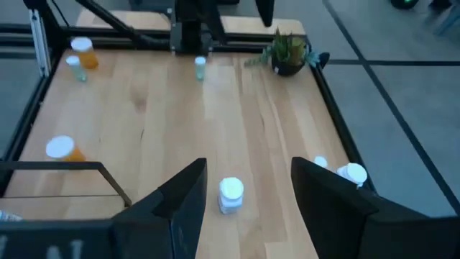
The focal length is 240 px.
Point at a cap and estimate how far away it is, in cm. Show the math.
Location: (61, 144)
Endpoints: (46, 147), (73, 147)
Apparent size = 73 - 46 = 27 px
True size ≈ 4.6 cm
Distance = focal length · true size / apparent size = 240 · 4.6 / 27 = 40.9 cm
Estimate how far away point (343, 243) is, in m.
0.067
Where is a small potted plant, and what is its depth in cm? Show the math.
Location: (290, 52)
Endpoints: (278, 74), (289, 34)
Apparent size = √((289 - 278)² + (74 - 34)²) = 41 px
True size ≈ 10.9 cm
Distance = focal length · true size / apparent size = 240 · 10.9 / 41 = 63.8 cm
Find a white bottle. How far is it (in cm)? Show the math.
Location: (231, 185)
Endpoints: (219, 195), (242, 195)
Apparent size = 242 - 219 = 23 px
True size ≈ 4.0 cm
Distance = focal length · true size / apparent size = 240 · 4.0 / 23 = 41.7 cm
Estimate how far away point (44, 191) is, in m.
0.437
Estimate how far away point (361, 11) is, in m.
2.724
